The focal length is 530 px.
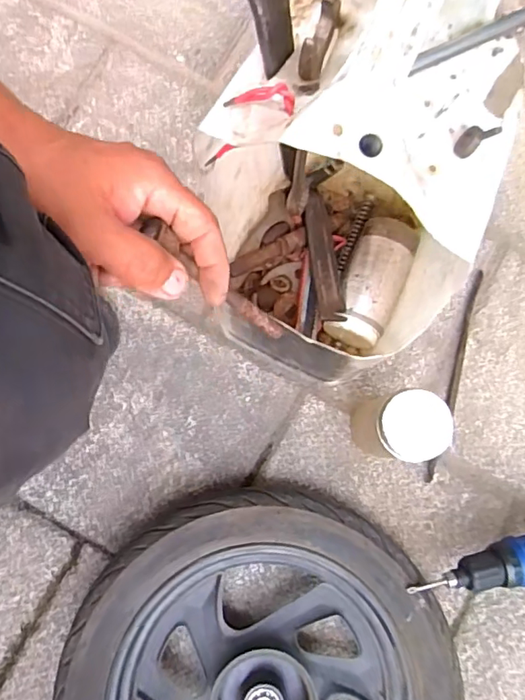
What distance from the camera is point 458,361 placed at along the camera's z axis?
56.9cm

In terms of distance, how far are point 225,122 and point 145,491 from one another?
0.373 meters

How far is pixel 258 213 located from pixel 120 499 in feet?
1.079

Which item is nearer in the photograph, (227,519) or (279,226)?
(227,519)

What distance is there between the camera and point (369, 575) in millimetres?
480

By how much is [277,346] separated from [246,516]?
15.7 cm

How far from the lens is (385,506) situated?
548 millimetres

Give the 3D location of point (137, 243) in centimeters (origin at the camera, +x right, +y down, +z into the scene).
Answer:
(-6.8, -5.8, 29.2)

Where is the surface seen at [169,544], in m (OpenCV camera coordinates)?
(-0.082, 0.173, 0.473)

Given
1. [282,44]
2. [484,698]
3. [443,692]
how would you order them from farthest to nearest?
[484,698] → [443,692] → [282,44]

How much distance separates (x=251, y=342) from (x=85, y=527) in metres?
0.255

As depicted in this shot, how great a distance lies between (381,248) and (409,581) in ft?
1.025

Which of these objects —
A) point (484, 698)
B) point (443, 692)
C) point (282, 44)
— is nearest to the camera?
point (282, 44)

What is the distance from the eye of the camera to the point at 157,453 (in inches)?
21.89

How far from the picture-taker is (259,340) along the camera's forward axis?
0.502 meters

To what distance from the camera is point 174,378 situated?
56.5 cm

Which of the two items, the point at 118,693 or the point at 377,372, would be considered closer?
the point at 118,693

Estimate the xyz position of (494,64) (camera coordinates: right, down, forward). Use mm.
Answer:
(138, -170, 318)

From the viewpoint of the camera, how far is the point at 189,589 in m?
0.495

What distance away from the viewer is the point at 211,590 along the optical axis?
0.502m

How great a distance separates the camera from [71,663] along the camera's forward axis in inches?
17.97

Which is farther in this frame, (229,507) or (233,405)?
(233,405)

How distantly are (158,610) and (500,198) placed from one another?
1.837 ft
